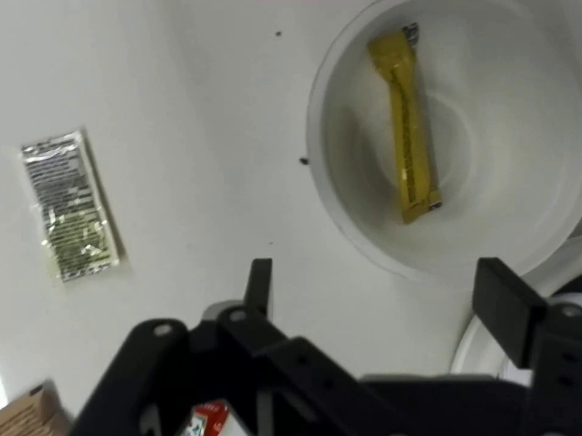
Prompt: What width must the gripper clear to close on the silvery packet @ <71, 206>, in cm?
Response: Probably around 3.5 cm.

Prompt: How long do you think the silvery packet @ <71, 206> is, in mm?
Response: Best guess, 78 mm.

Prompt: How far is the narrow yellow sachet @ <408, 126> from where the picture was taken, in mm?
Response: 261 mm, roughly.

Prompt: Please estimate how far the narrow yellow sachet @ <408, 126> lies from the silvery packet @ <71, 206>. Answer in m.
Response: I get 0.196 m.

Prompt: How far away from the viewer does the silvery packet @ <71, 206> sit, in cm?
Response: 24.4 cm, roughly.

